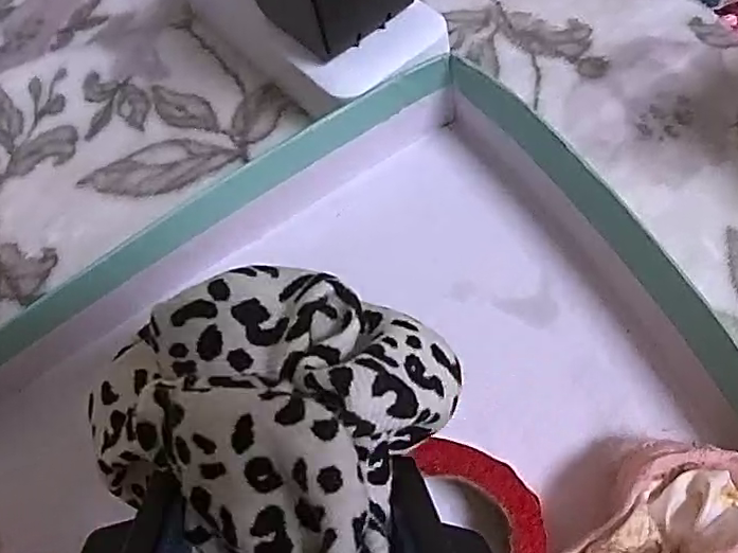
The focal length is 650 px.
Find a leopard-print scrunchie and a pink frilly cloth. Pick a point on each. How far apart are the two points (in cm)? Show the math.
Leopard-print scrunchie: at (277, 394), depth: about 9.5 cm
Pink frilly cloth: at (707, 537), depth: about 11.7 cm
Gap across the image: about 10.5 cm
Depth gap = 11.7 - 9.5 = 2.2 cm
Straight-line distance = sqrt(gap across the image^2 + depth gap^2) = sqrt(10.5^2 + 2.2^2) = 10.7 cm
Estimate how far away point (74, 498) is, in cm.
18.7
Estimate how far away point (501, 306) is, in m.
0.175
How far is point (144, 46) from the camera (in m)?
0.257
